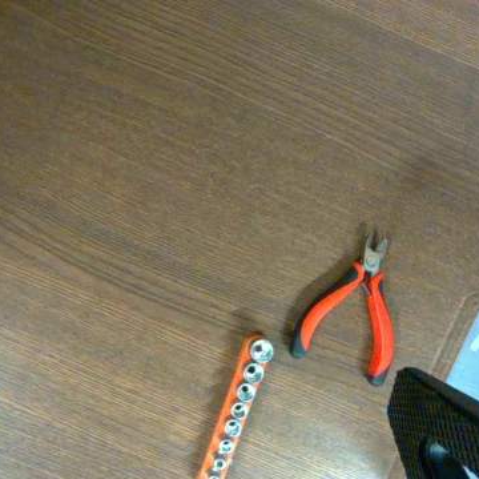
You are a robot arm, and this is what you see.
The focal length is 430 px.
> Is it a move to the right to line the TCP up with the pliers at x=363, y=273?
Yes
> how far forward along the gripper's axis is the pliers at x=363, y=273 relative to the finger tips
20.5 centimetres
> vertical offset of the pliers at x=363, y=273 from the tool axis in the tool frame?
Down: 8.9 centimetres
